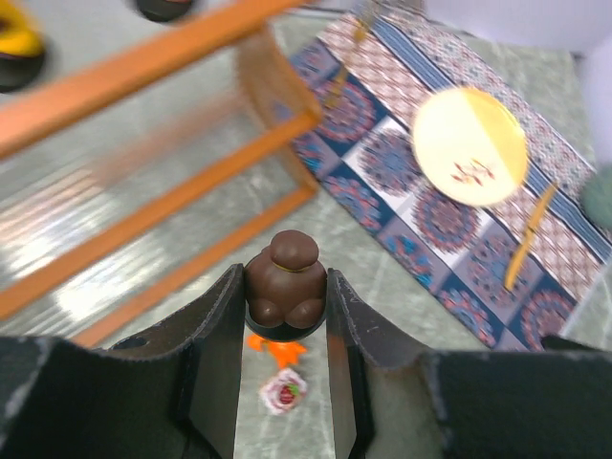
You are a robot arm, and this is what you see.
Which sits in front relative to the camera, the pink flowery toy at x=284, y=392 or the brown-haired doll at x=285, y=277? Answer: The brown-haired doll.
Which sits in front relative to the camera, the surface at x=382, y=156 or the orange toy at x=277, y=349? Answer: The orange toy at x=277, y=349.
Which sits in front relative to the camera, the shelf at x=143, y=67 or the surface at x=604, y=268? Answer: The shelf at x=143, y=67.
Which sits in front relative to the camera, the surface at x=123, y=53 or the surface at x=204, y=163? Answer: The surface at x=123, y=53.
Which sits in front relative to the camera, the surface at x=392, y=44 or the surface at x=202, y=231? Answer: The surface at x=202, y=231.
Based on this photo, what's the distance between the pink flowery toy at x=284, y=392 and the shelf at x=143, y=67? Answer: 38.1 centimeters.
